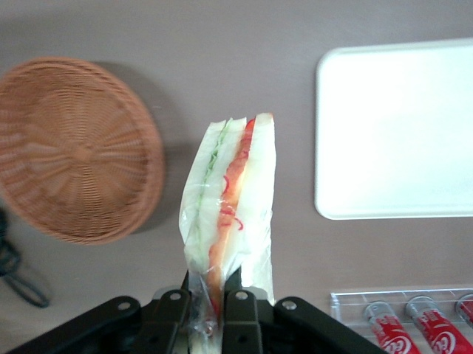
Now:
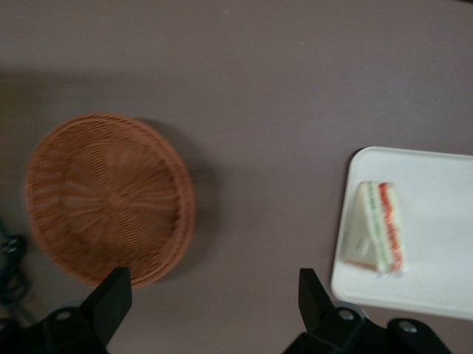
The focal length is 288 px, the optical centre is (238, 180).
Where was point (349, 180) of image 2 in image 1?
[320, 91]
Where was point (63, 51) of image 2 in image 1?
out of view
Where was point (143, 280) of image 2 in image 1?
[125, 229]
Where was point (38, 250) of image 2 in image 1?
[19, 219]
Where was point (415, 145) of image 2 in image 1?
[386, 40]
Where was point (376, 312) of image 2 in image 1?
[365, 225]
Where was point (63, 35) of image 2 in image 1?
out of view
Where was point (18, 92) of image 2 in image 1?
out of view
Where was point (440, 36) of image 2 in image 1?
out of view
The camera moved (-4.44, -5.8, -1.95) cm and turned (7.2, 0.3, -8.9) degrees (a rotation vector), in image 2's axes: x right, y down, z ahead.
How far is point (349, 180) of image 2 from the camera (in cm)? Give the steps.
In image 1: (320, 91)
Lens distortion: small
With the camera's turn undone = (320, 91) rotated by (-7.2, -0.3, 8.9) degrees = (326, 142)
Parallax in y = 142 - 180 = -38 px
Pixels from centre = 142 - 180 = -38 px
Depth = (focal length * move down - pixels from centre * move ahead) / parallax = (288 * (-5.8) - (-38) * (-1.95)) / (-38) = (-1670.4 - 74.1) / (-38) = -1744.5 / (-38) = 45.9 cm
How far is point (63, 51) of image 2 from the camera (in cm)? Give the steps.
In image 1: out of view, so can't triangulate
Depth by eye ≈ 48.6 cm
